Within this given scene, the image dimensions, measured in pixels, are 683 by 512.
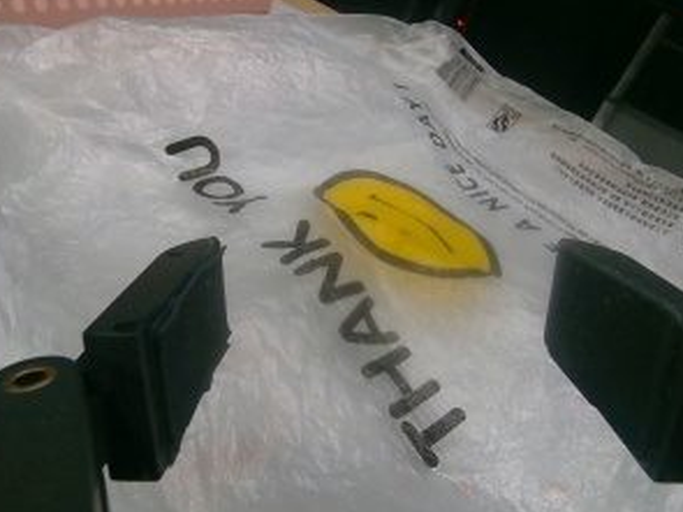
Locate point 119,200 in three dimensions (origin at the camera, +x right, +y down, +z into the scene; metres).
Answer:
(-0.116, -0.029, 0.262)

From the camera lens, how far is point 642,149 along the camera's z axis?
1535mm

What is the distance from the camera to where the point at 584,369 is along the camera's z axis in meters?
0.09

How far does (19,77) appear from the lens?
0.33 m

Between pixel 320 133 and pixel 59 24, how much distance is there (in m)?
0.22

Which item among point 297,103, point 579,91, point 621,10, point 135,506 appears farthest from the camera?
point 579,91

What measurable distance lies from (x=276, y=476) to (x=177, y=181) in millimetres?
174

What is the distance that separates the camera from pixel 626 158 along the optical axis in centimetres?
33.7

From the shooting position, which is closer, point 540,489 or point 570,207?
point 540,489

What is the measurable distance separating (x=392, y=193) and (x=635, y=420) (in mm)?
247

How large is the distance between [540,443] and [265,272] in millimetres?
145

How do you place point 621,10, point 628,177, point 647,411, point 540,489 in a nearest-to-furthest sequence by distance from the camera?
point 647,411, point 540,489, point 628,177, point 621,10

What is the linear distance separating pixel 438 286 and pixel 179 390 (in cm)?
20.4

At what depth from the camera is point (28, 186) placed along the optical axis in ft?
0.84

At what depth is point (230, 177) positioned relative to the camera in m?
0.30

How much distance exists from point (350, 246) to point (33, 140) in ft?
0.62

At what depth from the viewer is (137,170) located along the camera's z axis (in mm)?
284

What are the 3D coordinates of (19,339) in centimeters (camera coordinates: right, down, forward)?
(-12.4, 3.2, 19.4)

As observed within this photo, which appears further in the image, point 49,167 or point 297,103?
point 297,103

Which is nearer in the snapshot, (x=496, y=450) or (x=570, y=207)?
(x=496, y=450)

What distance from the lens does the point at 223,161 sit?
30.7 cm

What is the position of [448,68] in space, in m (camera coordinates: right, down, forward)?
(0.087, -0.153, 0.410)

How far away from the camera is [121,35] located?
39.7cm
